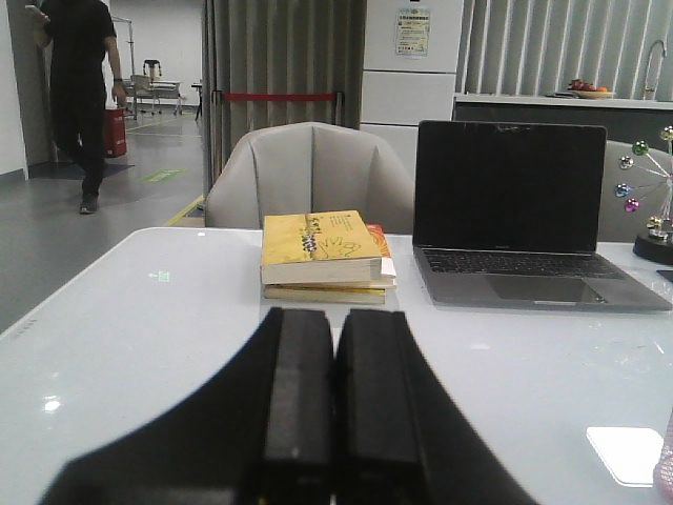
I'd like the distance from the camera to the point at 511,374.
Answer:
20.0 inches
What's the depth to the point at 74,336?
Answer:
21.8 inches
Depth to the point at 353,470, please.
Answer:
2.7 inches
